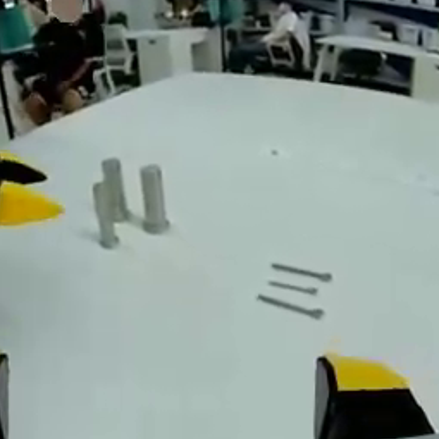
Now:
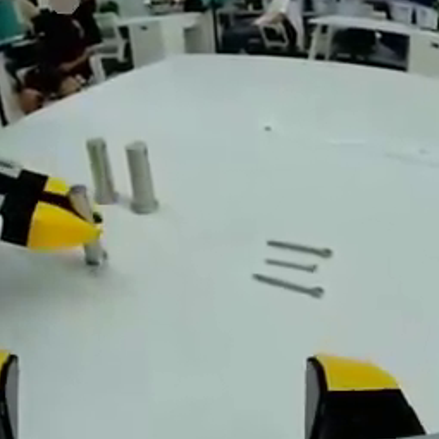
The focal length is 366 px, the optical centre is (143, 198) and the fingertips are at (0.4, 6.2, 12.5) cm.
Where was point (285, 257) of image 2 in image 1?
[288, 280]
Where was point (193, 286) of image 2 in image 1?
[200, 304]
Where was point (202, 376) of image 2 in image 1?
[208, 389]
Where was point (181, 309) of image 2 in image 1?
[189, 325]
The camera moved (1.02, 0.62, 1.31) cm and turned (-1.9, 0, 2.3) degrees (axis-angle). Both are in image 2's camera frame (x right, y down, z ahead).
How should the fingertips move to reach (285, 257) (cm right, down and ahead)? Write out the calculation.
In image 1: (288, 280)
Lens distortion: too large to triangulate
Estimated depth ≈ 26.2 cm
Right of the camera ≈ 10.8 cm
Down from the camera ≈ 4.5 cm
Offset = (right, down, depth) - fingertips = (10.8, 4.5, 26.2) - (0.4, 6.2, 12.5) = (10.4, -1.7, 13.7) cm
Between the fingers? no
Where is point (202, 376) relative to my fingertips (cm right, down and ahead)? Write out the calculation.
In image 1: (208, 389)
Lens distortion: too large to triangulate
Estimated depth ≈ 18.8 cm
Right of the camera ≈ 3.3 cm
Down from the camera ≈ 10.0 cm
Offset = (right, down, depth) - fingertips = (3.3, 10.0, 18.8) - (0.4, 6.2, 12.5) = (2.9, 3.8, 6.3) cm
Between the fingers? no
